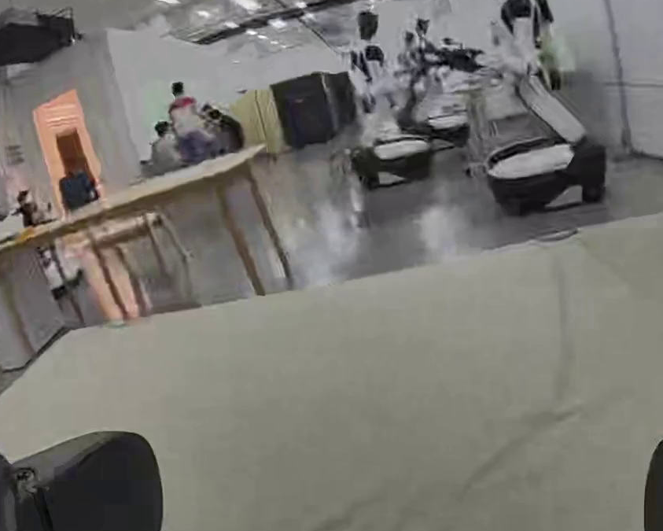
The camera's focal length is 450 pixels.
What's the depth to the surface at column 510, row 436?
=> 20.6 in
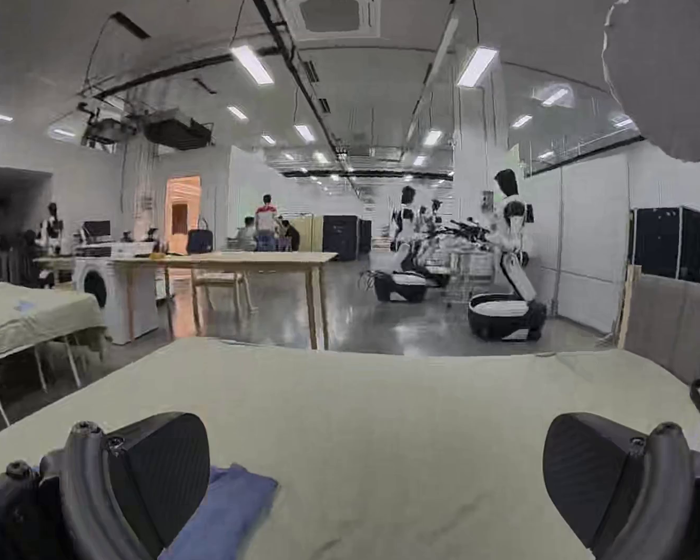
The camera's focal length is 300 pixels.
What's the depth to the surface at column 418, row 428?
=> 25.7 in
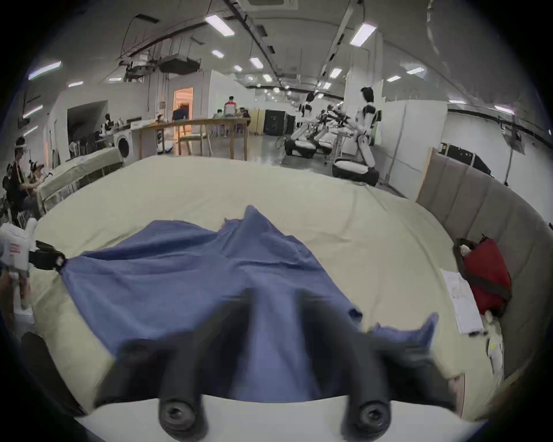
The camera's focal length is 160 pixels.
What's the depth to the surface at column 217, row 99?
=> 218.5 in
